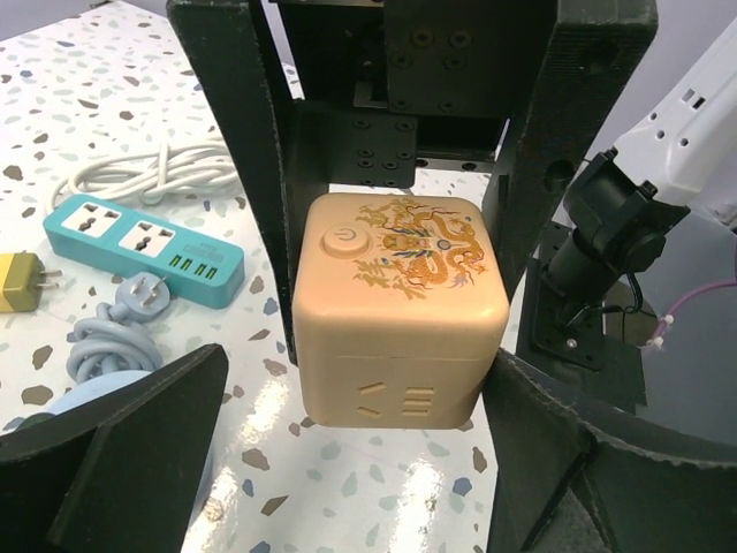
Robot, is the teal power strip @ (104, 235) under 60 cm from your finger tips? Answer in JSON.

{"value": true}

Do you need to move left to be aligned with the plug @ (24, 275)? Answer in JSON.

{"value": true}

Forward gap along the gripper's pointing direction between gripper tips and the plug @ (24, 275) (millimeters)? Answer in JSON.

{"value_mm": 143}

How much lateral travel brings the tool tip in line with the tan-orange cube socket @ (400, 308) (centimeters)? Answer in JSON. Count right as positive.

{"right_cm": 1.4}

